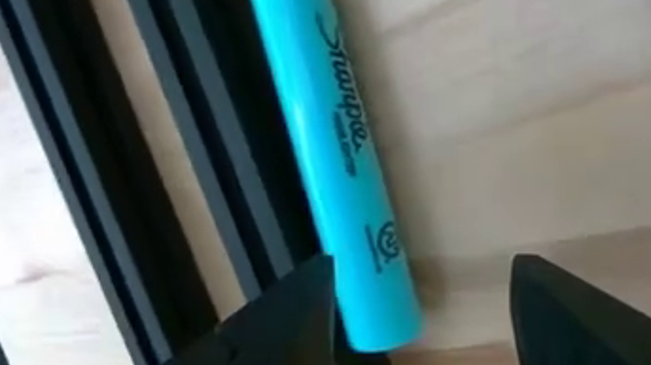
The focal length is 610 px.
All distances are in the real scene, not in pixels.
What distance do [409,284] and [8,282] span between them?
189 mm

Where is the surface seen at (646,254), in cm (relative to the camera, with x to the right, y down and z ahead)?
(6.3, 1.4, 11.8)

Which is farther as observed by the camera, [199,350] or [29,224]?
[29,224]

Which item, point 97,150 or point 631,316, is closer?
point 631,316

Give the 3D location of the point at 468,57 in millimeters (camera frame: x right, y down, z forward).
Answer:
(30, -26, 126)

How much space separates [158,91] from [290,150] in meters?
0.055

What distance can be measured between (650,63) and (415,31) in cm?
4.7

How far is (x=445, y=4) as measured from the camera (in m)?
0.125

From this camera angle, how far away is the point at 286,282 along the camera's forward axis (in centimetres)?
9.5

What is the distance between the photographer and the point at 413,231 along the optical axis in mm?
144

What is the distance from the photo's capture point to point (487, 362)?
5.64 inches

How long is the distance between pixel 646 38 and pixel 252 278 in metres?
0.098

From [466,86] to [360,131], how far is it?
0.024 m

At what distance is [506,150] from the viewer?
0.127 metres

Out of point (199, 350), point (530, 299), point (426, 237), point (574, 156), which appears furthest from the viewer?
point (426, 237)

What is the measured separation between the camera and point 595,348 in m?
0.075

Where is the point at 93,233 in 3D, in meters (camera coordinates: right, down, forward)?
(-0.067, 0.015, 0.180)

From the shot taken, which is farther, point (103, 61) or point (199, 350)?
point (103, 61)

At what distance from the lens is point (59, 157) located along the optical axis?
0.588ft

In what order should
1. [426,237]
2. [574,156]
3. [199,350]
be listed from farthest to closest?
[426,237] > [574,156] > [199,350]

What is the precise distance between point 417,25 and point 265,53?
0.038m

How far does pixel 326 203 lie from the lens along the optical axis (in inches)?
5.25

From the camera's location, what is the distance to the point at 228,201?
5.76 inches
